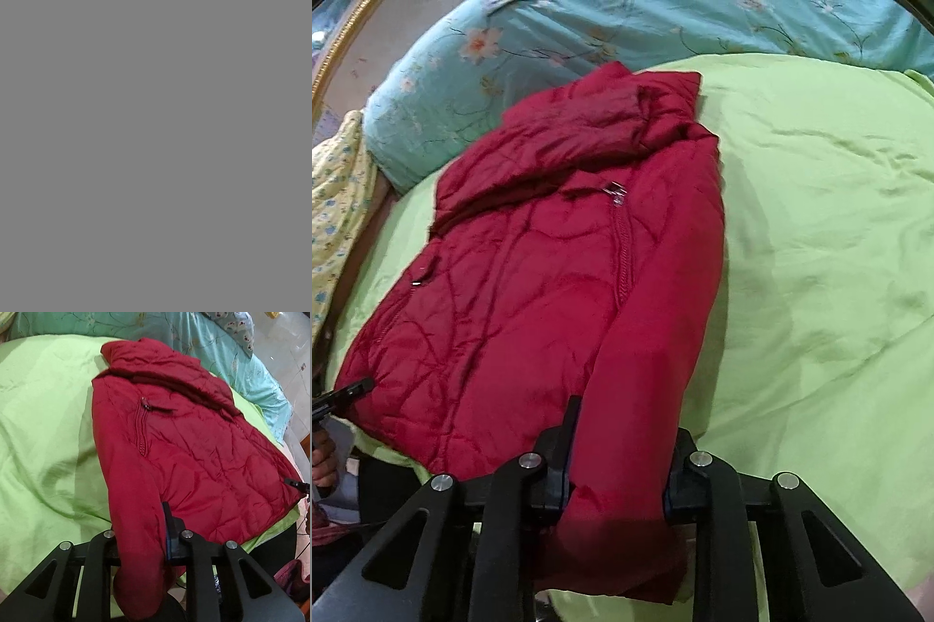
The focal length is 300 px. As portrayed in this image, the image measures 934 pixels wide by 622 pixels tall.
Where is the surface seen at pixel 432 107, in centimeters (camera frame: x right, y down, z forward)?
(-45.1, -50.7, 47.1)

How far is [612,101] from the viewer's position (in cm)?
28.6

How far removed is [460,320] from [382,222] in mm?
835

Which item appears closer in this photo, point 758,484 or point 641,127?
point 758,484

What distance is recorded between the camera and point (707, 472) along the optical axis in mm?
69

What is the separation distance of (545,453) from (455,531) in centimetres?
3.7

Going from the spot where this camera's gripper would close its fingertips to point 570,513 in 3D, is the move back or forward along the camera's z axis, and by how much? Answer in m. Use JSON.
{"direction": "back", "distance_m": 0.067}

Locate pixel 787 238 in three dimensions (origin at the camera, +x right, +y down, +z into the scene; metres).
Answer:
(0.105, -0.047, 0.162)

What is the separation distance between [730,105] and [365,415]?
570 millimetres

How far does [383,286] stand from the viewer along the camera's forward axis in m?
0.45

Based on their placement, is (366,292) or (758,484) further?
(366,292)

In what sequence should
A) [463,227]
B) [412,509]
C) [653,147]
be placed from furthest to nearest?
[463,227] > [653,147] > [412,509]

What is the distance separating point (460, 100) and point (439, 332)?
59.3 centimetres

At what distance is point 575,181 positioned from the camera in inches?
10.93

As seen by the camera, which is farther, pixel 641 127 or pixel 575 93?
pixel 575 93

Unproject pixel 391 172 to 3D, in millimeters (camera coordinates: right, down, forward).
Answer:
(-705, -447, 624)

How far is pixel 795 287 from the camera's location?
153mm

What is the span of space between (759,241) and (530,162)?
0.27 meters

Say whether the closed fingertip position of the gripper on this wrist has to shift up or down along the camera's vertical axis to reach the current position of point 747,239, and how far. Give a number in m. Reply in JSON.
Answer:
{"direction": "up", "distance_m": 0.090}

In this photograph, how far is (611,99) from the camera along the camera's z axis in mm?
287

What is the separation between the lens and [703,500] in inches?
2.51

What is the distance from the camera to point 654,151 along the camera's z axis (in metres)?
0.27

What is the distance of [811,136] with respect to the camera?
0.681 ft

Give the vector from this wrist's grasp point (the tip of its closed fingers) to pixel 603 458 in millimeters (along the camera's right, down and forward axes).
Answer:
(-1, -4, -55)

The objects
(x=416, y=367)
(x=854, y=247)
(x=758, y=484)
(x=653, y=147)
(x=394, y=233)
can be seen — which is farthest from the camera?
(x=394, y=233)

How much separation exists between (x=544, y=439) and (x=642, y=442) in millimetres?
32

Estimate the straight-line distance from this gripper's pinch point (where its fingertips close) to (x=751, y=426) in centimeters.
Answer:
7.5
